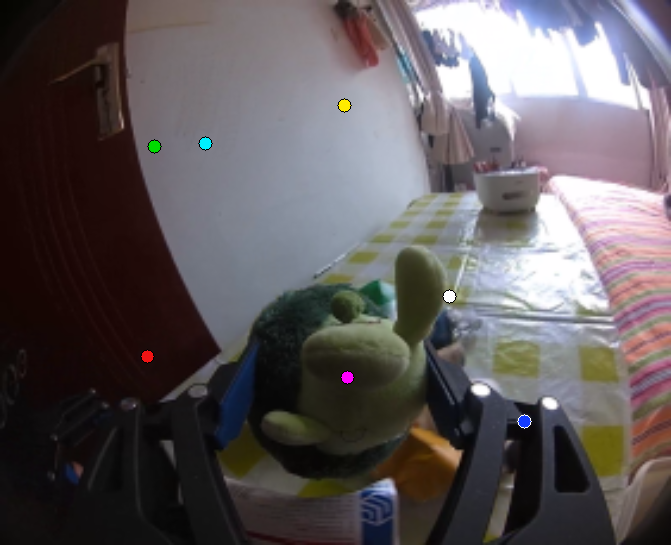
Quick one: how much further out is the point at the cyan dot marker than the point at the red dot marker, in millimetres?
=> By about 177 mm.
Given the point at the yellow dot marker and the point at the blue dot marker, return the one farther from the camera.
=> The point at the yellow dot marker is the farther one.
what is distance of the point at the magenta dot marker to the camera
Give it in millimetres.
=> 82 mm, roughly.
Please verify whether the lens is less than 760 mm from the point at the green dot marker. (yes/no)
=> yes
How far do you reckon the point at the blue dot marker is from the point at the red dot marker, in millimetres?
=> approx 469 mm
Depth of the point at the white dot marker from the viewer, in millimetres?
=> Its depth is about 370 mm.
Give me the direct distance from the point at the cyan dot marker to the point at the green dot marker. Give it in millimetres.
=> I get 131 mm.
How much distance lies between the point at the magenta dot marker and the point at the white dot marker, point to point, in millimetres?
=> They're about 334 mm apart.
